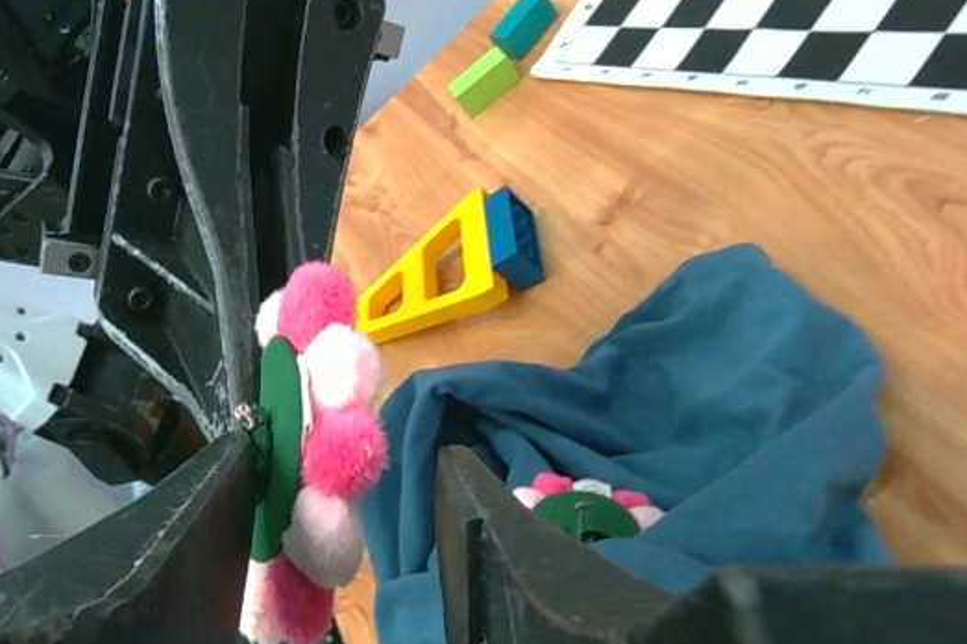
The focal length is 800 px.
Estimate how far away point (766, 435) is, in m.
0.30
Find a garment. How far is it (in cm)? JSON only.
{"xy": [712, 408], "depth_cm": 33.7}
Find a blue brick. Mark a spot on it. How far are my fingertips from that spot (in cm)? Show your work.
Where the fingertips would meet: at (343, 452), depth: about 14.9 cm
Blue brick: at (511, 221), depth: about 49.8 cm
Ahead = object depth - fingertip depth = 49.8 - 14.9 = 34.9 cm
Right of the fingertips: about 9.2 cm
Down from the fingertips: about -10.3 cm
Total distance = sqrt(ahead^2 + right^2 + down^2) = sqrt(34.9^2 + 9.2^2 + (-10.3)^2) = 37.5 cm
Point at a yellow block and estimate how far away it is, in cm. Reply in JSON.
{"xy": [407, 304], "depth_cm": 53.5}
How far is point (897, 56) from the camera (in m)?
0.42
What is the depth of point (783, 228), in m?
0.41
